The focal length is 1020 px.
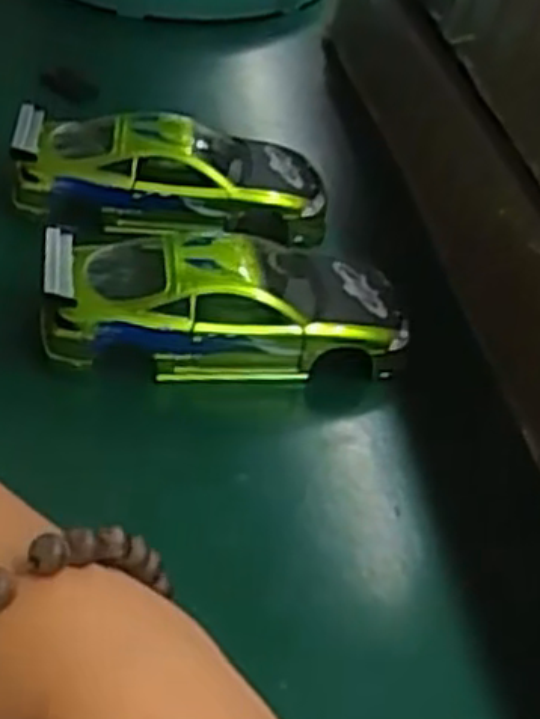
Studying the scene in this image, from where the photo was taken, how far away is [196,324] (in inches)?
13.25

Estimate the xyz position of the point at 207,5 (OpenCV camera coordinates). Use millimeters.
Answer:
(-37, -201, 586)

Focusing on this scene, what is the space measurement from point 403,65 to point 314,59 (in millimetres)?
92

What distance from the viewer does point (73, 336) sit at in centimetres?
33.4

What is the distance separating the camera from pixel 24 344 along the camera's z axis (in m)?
0.357

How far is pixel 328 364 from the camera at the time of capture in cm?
35.5

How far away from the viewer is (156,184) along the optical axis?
406mm

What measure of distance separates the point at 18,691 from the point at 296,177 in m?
0.298

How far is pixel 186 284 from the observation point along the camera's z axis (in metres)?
0.337

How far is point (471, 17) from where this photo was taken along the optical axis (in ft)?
1.421

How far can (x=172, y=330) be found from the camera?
33.7 centimetres

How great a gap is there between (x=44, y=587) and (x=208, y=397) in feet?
0.584

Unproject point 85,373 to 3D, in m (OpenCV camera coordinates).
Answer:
(-0.064, 0.005, 0.347)

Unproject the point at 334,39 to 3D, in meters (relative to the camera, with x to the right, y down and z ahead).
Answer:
(0.033, -0.176, 0.579)

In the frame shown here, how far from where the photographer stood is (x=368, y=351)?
1.159ft

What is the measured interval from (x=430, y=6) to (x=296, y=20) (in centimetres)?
15.0

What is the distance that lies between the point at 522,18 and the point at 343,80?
171 mm
